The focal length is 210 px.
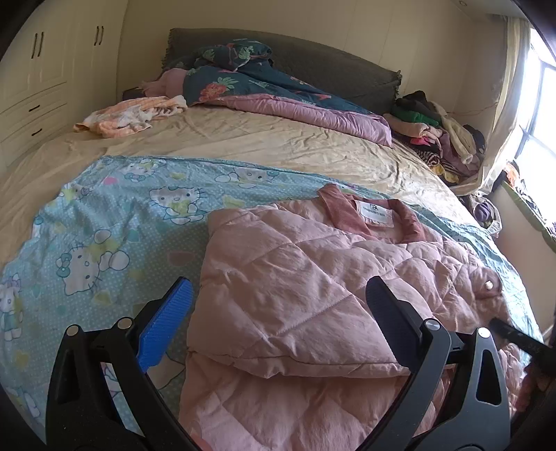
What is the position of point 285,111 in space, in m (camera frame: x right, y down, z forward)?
(0.040, -0.543, 0.969)

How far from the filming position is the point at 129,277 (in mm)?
207

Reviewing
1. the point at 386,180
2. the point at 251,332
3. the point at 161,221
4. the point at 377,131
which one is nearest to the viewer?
the point at 251,332

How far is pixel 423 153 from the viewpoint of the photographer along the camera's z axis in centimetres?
130.7

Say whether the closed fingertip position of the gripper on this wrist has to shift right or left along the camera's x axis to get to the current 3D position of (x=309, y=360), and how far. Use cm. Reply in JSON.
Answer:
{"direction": "right", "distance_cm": 2.0}

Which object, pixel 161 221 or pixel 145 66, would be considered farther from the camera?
pixel 145 66

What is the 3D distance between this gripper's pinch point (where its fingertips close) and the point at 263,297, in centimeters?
2.9

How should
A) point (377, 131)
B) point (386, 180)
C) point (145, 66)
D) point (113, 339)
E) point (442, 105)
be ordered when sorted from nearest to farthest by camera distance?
point (113, 339), point (386, 180), point (377, 131), point (145, 66), point (442, 105)

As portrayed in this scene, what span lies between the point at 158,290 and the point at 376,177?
0.674 meters

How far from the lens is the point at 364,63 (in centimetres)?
145.2

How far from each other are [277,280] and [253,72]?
130.5 cm

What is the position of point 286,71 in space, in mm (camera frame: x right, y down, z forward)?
(73, -1216, 1441)

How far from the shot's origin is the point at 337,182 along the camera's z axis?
1.660 ft

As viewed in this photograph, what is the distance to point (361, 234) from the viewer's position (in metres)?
0.314

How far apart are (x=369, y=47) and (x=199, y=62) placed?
1.590 meters

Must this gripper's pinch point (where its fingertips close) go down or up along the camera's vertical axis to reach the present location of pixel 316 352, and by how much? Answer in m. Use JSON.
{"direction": "down", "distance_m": 0.049}

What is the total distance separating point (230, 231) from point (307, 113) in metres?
0.966

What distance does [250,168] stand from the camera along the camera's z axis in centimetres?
46.1

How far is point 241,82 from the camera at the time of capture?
3.056 feet

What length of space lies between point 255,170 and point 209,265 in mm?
309

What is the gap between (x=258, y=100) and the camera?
93.3 cm

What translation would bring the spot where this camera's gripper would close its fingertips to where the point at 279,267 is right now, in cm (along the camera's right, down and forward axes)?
(0.2, 0.4, 4.3)

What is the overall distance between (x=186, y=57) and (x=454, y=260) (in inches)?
65.89

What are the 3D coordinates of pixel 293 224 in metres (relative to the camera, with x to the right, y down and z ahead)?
(0.018, 0.004, 0.235)

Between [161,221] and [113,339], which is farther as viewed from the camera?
[161,221]

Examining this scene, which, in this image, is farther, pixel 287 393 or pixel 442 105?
pixel 442 105

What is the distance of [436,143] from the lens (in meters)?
1.270
